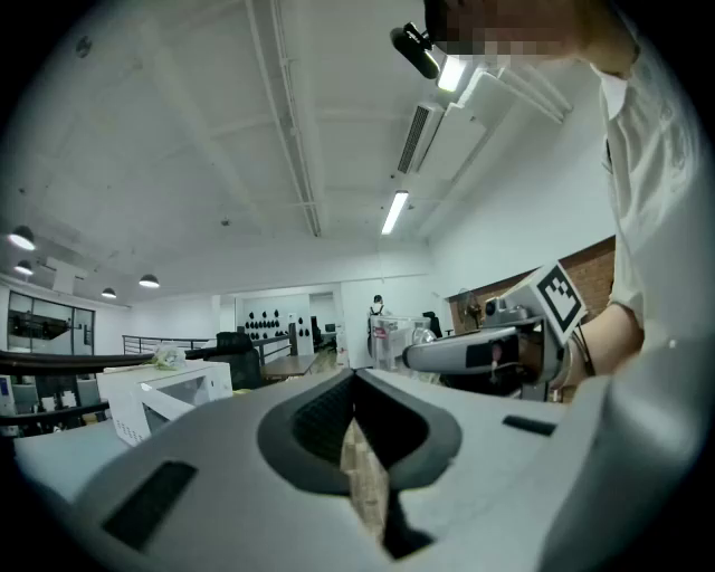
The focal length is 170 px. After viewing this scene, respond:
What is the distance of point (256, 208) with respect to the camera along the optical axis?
297.2cm

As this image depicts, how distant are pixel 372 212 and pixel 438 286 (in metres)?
2.503

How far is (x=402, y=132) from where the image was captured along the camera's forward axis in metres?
1.763

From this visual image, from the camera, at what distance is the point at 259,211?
3115 millimetres

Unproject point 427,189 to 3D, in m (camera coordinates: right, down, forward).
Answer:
(1.288, -1.747, 2.695)

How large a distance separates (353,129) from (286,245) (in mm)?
3049

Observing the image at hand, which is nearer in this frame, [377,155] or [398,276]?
[377,155]

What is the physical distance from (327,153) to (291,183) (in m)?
0.913

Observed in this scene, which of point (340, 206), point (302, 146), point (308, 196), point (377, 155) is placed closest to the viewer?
point (302, 146)

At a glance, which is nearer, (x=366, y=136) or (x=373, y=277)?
(x=366, y=136)

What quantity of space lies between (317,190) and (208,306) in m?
4.261

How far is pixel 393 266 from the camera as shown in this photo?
4.231 m

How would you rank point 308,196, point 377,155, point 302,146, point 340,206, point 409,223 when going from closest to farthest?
point 302,146 < point 377,155 < point 308,196 < point 340,206 < point 409,223

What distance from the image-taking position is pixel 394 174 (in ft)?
8.379

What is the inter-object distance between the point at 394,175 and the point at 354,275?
7.740ft

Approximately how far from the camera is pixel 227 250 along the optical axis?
12.245ft

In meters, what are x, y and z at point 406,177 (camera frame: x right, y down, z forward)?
(0.767, -1.680, 2.296)

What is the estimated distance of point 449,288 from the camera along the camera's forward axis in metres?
3.709

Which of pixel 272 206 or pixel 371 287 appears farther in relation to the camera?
pixel 371 287

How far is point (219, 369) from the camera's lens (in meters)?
0.560

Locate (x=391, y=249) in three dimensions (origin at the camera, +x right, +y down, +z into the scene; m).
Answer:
(0.914, -0.925, 4.297)

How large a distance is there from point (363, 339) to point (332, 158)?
372.2cm

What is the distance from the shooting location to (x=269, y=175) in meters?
2.322
